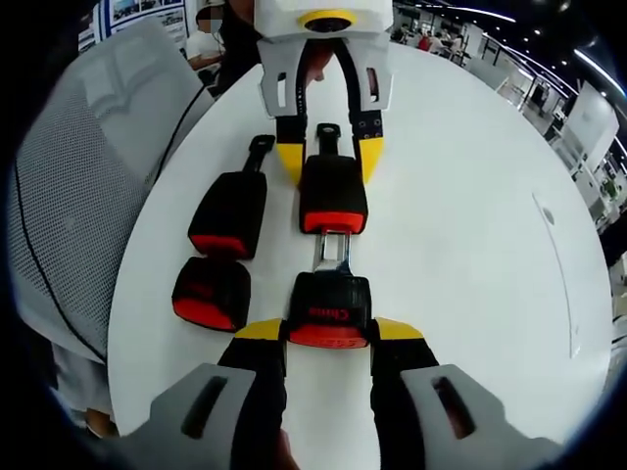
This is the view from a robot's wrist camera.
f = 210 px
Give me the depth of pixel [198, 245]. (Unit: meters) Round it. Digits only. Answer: 0.13
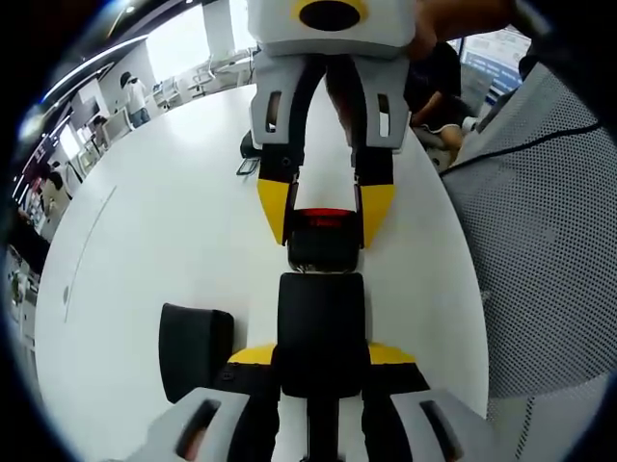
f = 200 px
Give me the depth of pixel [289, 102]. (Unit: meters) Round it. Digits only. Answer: 0.10
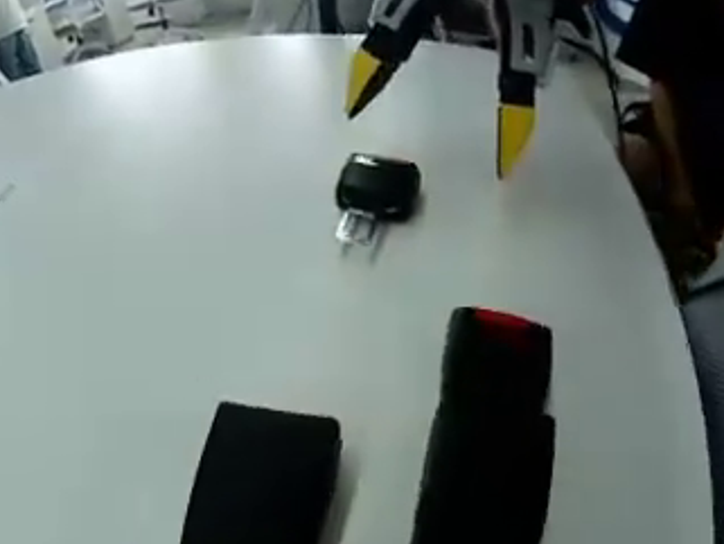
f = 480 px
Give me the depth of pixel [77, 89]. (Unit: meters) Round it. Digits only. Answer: 0.57
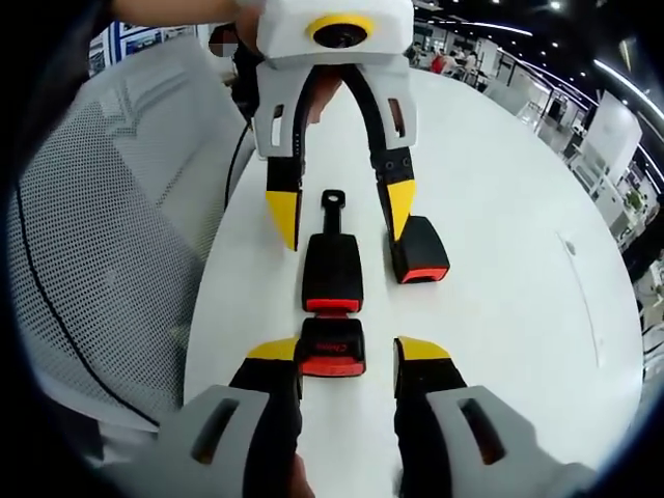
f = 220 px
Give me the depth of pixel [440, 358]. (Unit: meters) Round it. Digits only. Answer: 0.08
